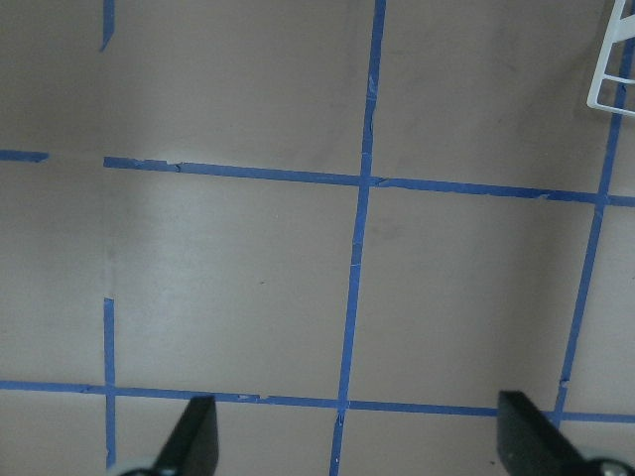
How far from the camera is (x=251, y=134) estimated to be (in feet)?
1.44

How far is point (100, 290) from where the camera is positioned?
46.5 cm

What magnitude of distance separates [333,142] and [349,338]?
0.662ft

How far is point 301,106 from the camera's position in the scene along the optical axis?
435mm

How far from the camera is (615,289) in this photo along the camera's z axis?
18.84 inches

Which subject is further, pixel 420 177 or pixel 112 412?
pixel 112 412

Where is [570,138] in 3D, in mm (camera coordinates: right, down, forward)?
(243, -97, 447)

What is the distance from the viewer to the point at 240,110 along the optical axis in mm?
435

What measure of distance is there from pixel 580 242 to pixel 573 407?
185mm

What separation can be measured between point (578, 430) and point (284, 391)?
329mm

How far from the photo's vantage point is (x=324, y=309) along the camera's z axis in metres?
0.47

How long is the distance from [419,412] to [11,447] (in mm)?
445

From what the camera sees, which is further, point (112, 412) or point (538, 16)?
point (112, 412)

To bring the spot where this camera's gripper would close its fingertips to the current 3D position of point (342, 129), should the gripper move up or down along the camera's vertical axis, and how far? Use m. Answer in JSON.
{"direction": "up", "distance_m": 0.161}

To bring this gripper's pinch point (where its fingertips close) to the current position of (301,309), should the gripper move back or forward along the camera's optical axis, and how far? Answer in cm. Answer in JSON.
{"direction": "forward", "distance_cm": 31.4}

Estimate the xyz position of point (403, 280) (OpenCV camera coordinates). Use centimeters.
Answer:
(8.5, 4.3, 47.1)

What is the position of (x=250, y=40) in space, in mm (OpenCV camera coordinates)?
(-63, -182, 423)

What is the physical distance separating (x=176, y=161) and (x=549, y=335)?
16.60 inches

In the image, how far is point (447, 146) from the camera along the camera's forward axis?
44.6 cm

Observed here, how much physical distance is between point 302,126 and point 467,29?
0.580ft

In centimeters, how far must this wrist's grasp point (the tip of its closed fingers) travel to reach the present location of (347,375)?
34.2

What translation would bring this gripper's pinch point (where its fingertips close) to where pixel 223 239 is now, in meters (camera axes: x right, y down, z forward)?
(-0.107, -0.056, 0.298)

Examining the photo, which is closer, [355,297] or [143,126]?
[143,126]

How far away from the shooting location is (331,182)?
450 millimetres

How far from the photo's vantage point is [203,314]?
0.47 m
